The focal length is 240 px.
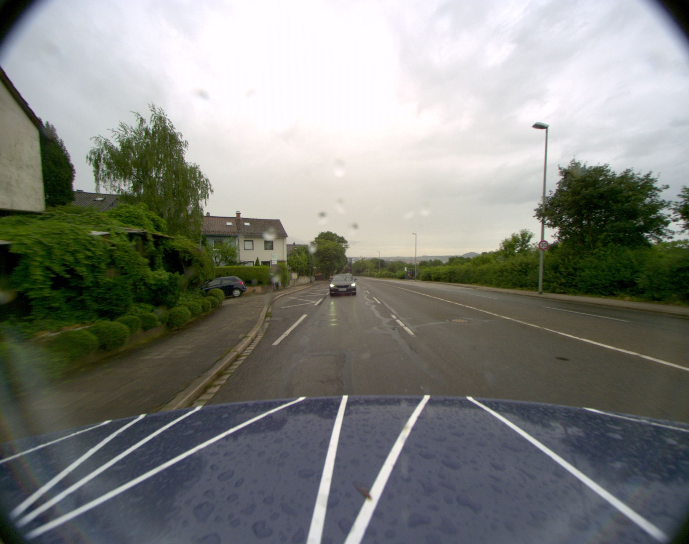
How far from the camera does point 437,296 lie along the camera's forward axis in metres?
15.5

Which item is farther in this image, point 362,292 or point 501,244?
point 501,244

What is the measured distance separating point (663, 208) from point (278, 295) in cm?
2315

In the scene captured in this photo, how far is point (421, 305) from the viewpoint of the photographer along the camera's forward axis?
11.6 meters

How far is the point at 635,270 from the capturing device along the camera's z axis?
1147cm

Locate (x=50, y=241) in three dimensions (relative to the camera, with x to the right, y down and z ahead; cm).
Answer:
(-477, -54, 390)

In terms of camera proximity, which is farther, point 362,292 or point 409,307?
point 362,292

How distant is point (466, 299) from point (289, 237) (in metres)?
24.5

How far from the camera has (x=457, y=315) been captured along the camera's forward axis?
8869 mm

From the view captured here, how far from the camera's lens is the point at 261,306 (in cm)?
1230

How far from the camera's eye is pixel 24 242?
11.9 feet

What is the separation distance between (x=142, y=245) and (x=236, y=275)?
11.3 m

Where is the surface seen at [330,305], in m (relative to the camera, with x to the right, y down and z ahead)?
(-0.84, 1.61, 12.73)

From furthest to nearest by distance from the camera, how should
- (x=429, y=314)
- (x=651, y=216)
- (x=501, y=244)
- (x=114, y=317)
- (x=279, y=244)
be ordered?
(x=279, y=244)
(x=501, y=244)
(x=651, y=216)
(x=429, y=314)
(x=114, y=317)

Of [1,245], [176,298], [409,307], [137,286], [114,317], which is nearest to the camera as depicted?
[1,245]

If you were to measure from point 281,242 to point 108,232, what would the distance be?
2701 centimetres

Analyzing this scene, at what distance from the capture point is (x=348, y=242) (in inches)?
2548

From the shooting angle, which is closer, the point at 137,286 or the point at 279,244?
the point at 137,286

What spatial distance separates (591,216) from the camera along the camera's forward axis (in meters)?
13.7

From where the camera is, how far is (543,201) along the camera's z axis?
16030 mm

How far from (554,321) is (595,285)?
8.37 meters

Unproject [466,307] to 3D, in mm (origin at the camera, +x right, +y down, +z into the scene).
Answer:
(5386, 1454, 10769)

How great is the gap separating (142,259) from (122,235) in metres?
1.12
